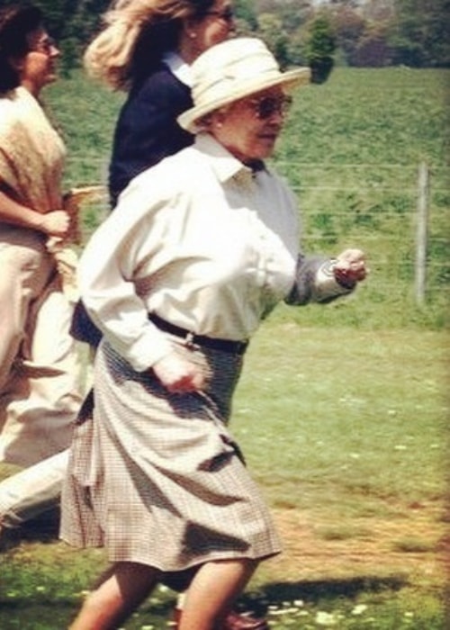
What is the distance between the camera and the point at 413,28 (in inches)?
763

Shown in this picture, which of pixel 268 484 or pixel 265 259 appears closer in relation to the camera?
pixel 265 259

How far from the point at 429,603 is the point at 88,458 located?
1.25 m

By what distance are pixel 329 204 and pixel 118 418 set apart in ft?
45.4

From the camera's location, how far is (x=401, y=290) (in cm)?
1418

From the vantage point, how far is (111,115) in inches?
1174

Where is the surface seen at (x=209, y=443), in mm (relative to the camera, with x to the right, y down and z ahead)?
(-33, 268, 4059)

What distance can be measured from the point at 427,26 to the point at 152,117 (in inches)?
546

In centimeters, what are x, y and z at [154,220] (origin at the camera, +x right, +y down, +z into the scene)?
(-15, -19, 400)

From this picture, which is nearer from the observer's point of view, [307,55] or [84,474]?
[84,474]

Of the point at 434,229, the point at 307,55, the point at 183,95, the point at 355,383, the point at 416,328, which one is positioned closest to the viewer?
the point at 183,95

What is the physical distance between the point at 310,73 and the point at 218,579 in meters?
1.11

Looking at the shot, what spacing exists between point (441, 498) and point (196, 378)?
2707mm

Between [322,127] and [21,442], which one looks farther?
[322,127]

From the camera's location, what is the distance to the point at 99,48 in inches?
189

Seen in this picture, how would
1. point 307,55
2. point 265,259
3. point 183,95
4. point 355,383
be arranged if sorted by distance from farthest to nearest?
point 307,55
point 355,383
point 183,95
point 265,259

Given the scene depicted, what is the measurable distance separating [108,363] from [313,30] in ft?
70.1

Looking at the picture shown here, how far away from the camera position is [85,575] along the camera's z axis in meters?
5.37

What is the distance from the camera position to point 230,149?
4.17 m

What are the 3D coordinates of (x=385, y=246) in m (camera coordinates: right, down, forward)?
(1.28, -0.55, 15.45)

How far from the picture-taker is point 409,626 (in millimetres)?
4855

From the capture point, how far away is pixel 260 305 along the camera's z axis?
4.18 m

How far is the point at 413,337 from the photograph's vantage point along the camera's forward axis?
11.8 metres
